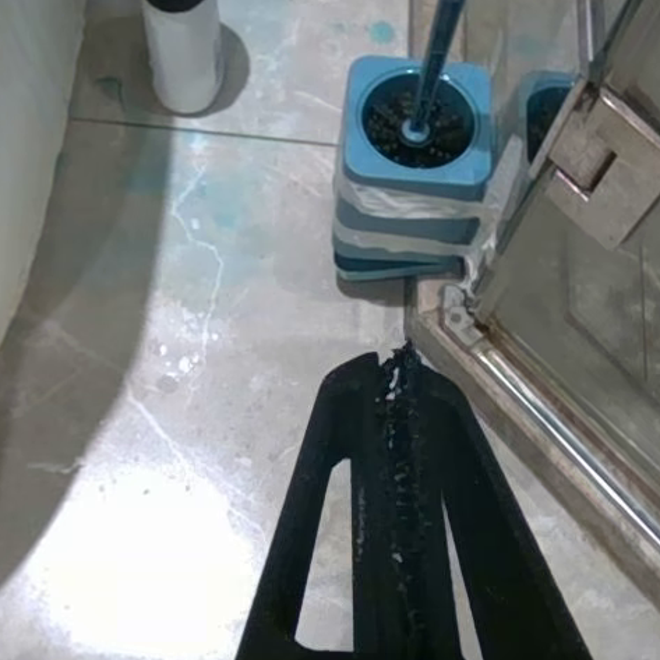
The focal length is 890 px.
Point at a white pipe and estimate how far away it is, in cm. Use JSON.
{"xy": [177, 10], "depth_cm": 67.7}
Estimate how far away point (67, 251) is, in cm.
76.0
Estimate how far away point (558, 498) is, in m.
0.714
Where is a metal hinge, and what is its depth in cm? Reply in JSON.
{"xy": [610, 158], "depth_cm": 45.5}
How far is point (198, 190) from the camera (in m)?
0.787
